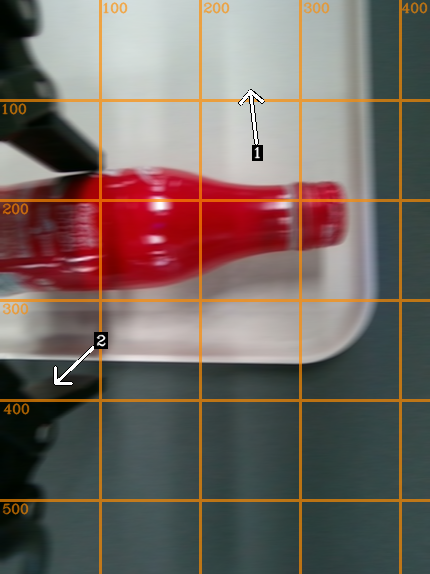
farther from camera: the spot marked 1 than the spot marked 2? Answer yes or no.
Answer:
yes
